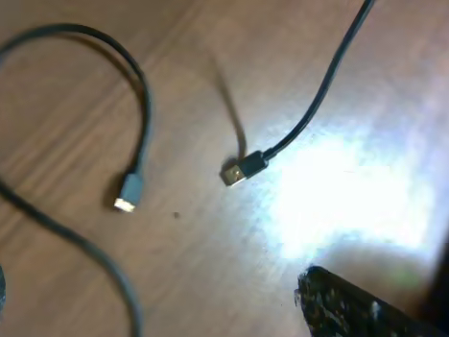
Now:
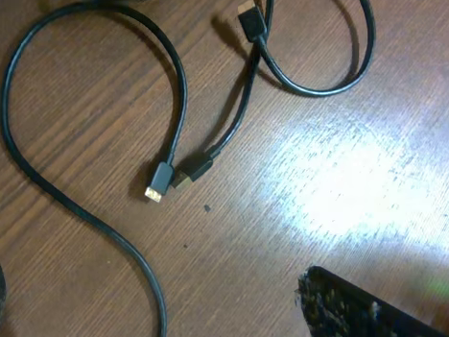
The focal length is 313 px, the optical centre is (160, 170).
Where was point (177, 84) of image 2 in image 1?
[143, 100]
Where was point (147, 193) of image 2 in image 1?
[118, 204]
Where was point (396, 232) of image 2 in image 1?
[355, 229]
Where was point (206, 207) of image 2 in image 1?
[176, 215]
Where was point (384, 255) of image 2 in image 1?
[344, 250]
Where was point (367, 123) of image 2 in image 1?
[322, 128]
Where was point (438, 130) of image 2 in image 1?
[387, 132]
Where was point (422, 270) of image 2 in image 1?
[380, 262]
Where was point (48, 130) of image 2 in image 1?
[20, 148]
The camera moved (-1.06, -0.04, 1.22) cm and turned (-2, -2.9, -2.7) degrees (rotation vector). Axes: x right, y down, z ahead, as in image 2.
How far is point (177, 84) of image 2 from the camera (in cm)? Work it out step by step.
Same point in image 1: (143, 100)
Lens distortion: small
Without the rotation = (143, 100) rotated by (2, 2.9, 2.7) degrees = (162, 88)
Disparity in x = 162 - 177 = -15 px
Pixels from centre = 162 - 160 = 2 px
Depth = (focal length × move right - pixels from centre × move ahead) / disparity = (313 × (-1.06) - 2 × 1.22) / (-15) = (-331.78 - 2.44) / (-15) = -334.22 / (-15) = 22.3 cm
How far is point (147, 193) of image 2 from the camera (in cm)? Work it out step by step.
Same point in image 1: (118, 204)
Lens distortion: small
Without the rotation = (118, 204) rotated by (2, 2.9, 2.7) degrees = (133, 191)
Disparity in x = 133 - 147 = -14 px
Pixels from centre = 133 - 160 = -27 px
Depth = (focal length × move right - pixels from centre × move ahead) / disparity = (313 × (-1.06) - (-27) × 1.22) / (-14) = (-331.78 - (-32.94)) / (-14) = -298.84 / (-14) = 21.3 cm
